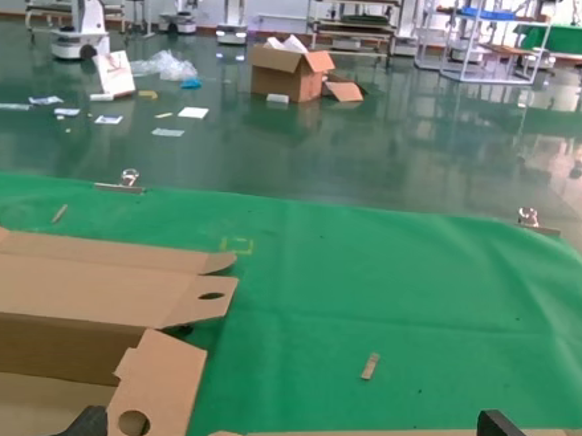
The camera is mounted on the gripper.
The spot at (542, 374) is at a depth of 47.6 centimeters.
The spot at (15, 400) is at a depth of 38.6 centimeters.
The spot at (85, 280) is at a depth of 50.2 centimeters.
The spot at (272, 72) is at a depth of 402.5 centimeters.
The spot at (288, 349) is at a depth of 47.1 centimeters.
